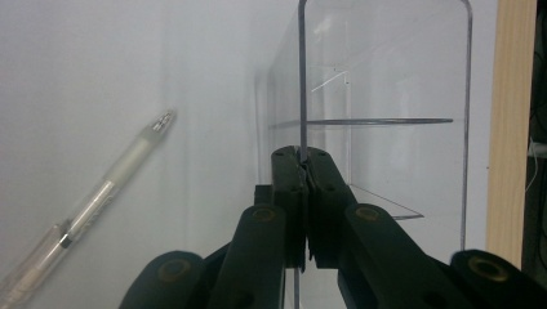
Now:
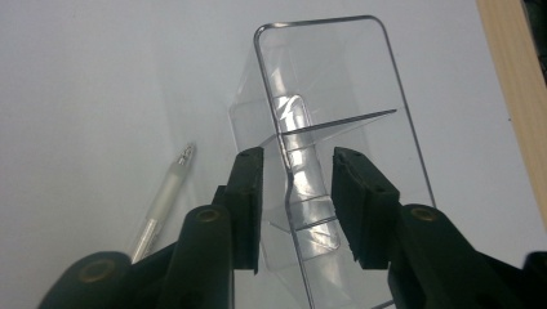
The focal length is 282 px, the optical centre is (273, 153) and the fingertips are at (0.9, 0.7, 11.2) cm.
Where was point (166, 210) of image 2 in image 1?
[127, 174]
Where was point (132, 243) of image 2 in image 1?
[80, 202]
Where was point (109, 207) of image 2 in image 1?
[63, 157]
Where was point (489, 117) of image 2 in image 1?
[471, 160]
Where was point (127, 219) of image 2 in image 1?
[80, 173]
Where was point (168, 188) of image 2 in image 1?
[135, 152]
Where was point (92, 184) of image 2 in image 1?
[50, 127]
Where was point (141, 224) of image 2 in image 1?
[96, 183]
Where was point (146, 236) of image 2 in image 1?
[98, 197]
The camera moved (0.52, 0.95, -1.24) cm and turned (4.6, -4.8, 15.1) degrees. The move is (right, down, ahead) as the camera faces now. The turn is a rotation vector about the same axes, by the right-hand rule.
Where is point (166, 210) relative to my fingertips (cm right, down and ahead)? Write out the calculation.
Same point in image 1: (127, 174)
Lens distortion: small
Corrected for the turn = (127, 174) rotated by (-4.6, 4.8, -15.1) degrees = (167, 229)
Shift in y = 229 - 210 = 19 px
Pixels from centre = 229 - 153 = 76 px
Depth = (focal length * move down - pixels from centre * move ahead) / shift = (282 * 0.95 - 76 * (-1.24)) / 19 = (267.9 - (-94.24)) / 19 = 362.14 / 19 = 19.1 cm
Right of the camera = (x - centre x) * depth / focal length = (166 - 273) * 19.1 / 282 = -7.2 cm
Down from the camera = (y - centre y) * depth / focal length = (210 - 153) * 19.1 / 282 = 3.9 cm
Offset = (right, down, depth) - fingertips = (-7.2, 3.9, 19.1) - (0.9, 0.7, 11.2) = (-8.1, 3.2, 7.9) cm
Is that point where the fingertips would close? no
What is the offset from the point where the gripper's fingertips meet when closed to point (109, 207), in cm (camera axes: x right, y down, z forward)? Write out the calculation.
Same point in image 1: (63, 157)
Lens distortion: small
Corrected for the turn = (63, 157) rotated by (-4.6, 4.8, -15.1) degrees = (106, 228)
Shift in y = 228 - 207 = 21 px
Pixels from centre = 228 - 153 = 75 px
Depth = (focal length * move down - pixels from centre * move ahead) / shift = (282 * 0.95 - 75 * (-1.24)) / 21 = (267.9 - (-93)) / 21 = 360.9 / 21 = 17.2 cm
Right of the camera = (x - centre x) * depth / focal length = (109 - 273) * 17.2 / 282 = -10.0 cm
Down from the camera = (y - centre y) * depth / focal length = (207 - 153) * 17.2 / 282 = 3.3 cm
Offset = (right, down, depth) - fingertips = (-10.0, 3.3, 17.2) - (0.9, 0.7, 11.2) = (-10.9, 2.6, 6.0) cm
Is that point where the fingertips would close? no
